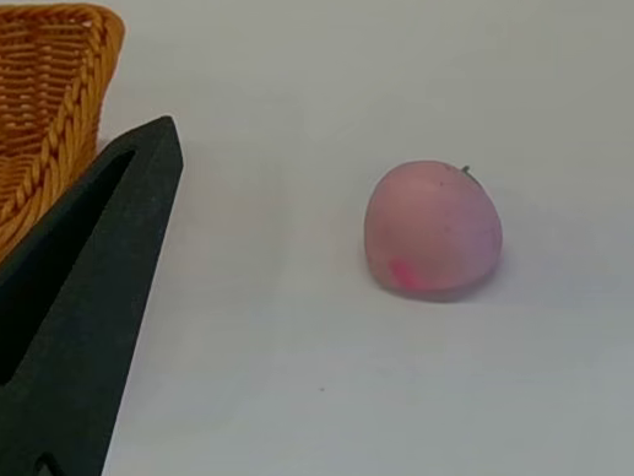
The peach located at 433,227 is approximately 6 centimetres in width.
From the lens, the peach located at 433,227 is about 34 centimetres away.
